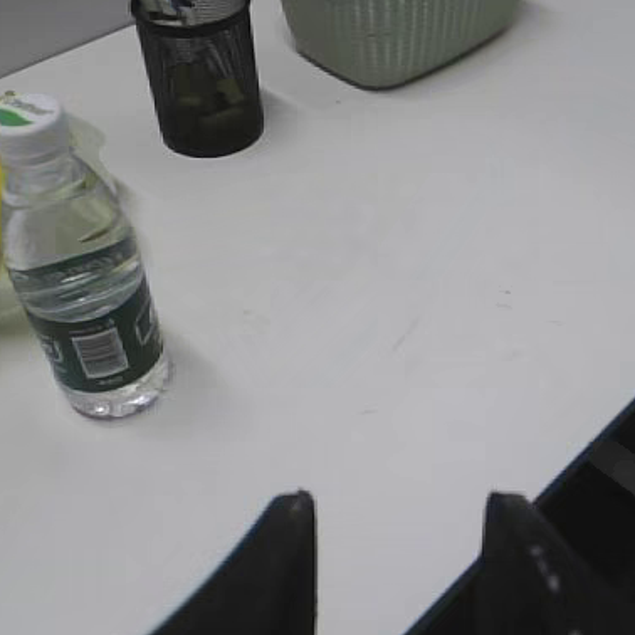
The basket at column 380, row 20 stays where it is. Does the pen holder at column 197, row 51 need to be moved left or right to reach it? right
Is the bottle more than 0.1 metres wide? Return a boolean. false
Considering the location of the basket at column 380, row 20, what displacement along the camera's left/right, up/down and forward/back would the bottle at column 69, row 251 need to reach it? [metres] right 0.137 metres; up 0.195 metres; forward 0.253 metres
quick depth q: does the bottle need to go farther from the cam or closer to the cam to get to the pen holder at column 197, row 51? farther
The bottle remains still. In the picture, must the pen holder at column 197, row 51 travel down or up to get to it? down
